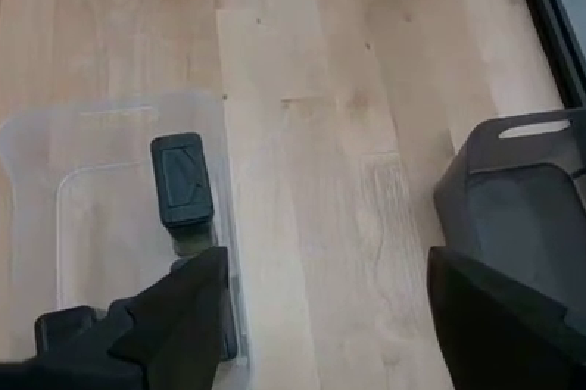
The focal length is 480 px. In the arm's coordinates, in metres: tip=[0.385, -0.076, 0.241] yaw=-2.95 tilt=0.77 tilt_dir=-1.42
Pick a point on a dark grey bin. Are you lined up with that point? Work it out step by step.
Dark grey bin: pixel (576, 224)
Spot straight below the gripper: (284, 347)
Offset right in the picture ≈ 0.237 m
Offset up in the picture ≈ 0.096 m
Picture right, in the arm's axes = (cos(yaw), sin(yaw)) = (cos(-2.95), sin(-2.95)) = (-0.982, -0.190)
Picture up, in the arm's axes = (-sin(yaw), cos(yaw)) = (0.190, -0.982)
Move = offset right × picture right + offset up × picture up = 0.237 × (-0.982, -0.190) + 0.096 × (0.190, -0.982) = (-0.214, -0.139) m
New position = tip + move = (0.385, -0.076) + (-0.214, -0.139) = (0.171, -0.215) m
Length of the move = √((-0.214)² + (-0.139)²) = 0.255 m
Lined up (within 0.02 m)? 0.255 ≥ 0.02, so no
